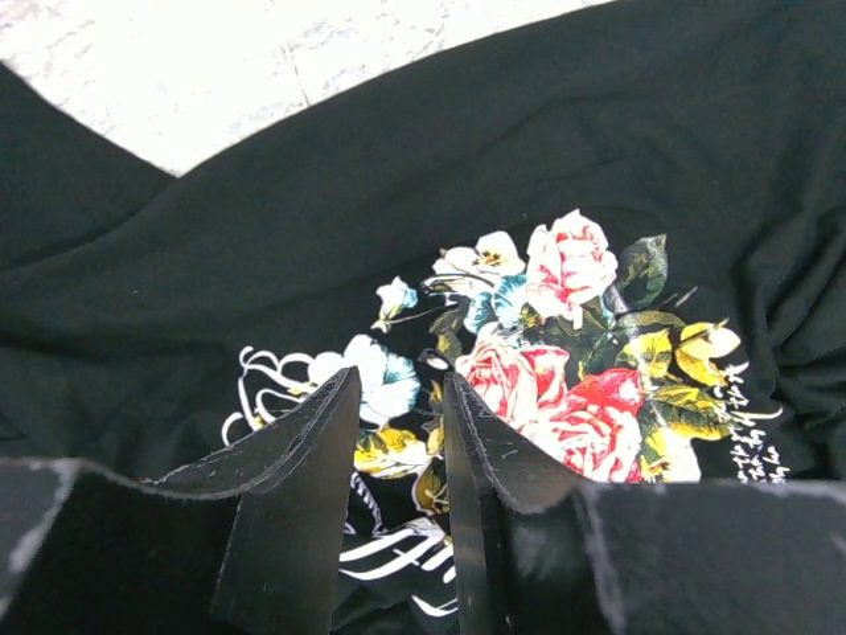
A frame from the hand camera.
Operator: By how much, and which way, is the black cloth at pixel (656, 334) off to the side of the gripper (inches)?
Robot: right by 5.3
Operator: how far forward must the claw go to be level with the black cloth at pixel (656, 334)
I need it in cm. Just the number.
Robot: 9.7
